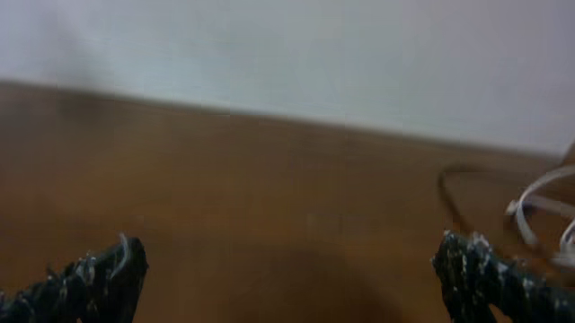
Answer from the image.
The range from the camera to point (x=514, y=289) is 0.063 m.
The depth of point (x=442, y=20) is 0.507 m.
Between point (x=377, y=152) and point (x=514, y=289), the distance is 0.490 m.
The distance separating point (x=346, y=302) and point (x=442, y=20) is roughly 0.498 m.
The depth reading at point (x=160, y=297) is 0.259 m.
